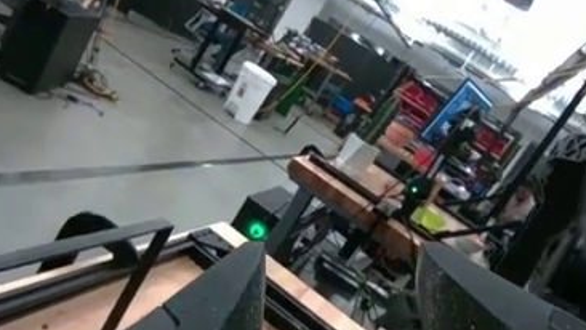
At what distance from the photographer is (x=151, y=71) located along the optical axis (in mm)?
5266

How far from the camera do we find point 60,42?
3260mm

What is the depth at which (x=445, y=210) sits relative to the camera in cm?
204.7

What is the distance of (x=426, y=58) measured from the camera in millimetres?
4721

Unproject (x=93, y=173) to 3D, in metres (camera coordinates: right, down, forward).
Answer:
(-1.072, 0.048, 2.806)

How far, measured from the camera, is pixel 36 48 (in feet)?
10.654

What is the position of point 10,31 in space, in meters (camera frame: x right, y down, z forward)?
(-1.759, -0.833, 3.256)

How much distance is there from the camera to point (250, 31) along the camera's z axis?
5.124 meters

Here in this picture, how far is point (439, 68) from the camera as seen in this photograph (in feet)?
15.410

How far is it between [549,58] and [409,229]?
3.369 m

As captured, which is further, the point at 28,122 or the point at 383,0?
the point at 383,0

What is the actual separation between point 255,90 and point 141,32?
156.6cm

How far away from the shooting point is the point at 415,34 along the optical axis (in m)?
4.699

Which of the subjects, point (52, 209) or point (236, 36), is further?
point (236, 36)

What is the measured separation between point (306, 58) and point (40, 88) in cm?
247.7

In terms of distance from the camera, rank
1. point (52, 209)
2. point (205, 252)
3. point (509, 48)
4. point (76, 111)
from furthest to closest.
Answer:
point (509, 48) → point (76, 111) → point (52, 209) → point (205, 252)

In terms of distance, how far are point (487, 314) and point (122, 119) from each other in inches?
155.20

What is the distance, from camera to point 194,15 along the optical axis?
5334mm

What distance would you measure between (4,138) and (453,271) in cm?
295.8

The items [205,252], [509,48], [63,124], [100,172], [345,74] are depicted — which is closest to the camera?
[205,252]

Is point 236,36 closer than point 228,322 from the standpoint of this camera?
No

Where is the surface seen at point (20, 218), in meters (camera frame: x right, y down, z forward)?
(-1.113, 0.219, 2.120)

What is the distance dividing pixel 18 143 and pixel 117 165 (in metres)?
0.560
